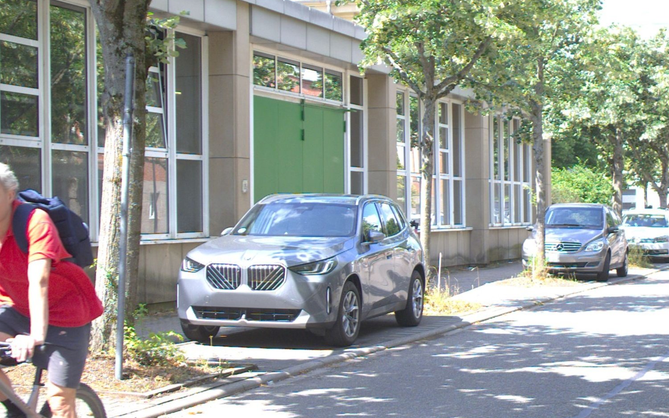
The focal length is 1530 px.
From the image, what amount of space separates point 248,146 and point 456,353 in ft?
25.5

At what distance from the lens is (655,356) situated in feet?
50.8

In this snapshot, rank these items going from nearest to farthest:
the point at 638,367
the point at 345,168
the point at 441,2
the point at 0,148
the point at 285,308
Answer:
the point at 638,367 → the point at 285,308 → the point at 0,148 → the point at 441,2 → the point at 345,168

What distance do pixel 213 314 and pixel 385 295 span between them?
214 centimetres

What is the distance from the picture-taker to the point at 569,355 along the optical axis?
620 inches

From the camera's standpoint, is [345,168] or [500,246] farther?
[500,246]

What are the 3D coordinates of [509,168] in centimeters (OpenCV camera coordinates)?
(473, -108, 4128)

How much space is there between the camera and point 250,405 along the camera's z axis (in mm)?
12030

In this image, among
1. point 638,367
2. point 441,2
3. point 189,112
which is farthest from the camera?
point 189,112

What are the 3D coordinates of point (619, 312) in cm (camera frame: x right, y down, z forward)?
(413, 150, 2212)

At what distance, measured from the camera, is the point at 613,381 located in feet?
43.4

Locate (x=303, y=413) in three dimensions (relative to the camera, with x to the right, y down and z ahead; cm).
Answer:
(-24, 154, 1162)

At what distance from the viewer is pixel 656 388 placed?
1282 centimetres

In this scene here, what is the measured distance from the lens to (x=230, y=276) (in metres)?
16.2

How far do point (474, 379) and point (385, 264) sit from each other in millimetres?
3866

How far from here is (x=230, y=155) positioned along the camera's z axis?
2309 cm

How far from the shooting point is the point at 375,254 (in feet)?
56.2

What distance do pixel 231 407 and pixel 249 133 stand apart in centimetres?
1138

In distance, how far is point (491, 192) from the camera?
37458 mm

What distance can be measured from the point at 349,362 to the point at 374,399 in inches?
119

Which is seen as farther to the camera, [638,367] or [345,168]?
[345,168]

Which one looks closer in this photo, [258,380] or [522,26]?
[258,380]

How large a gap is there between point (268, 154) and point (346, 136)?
153 inches
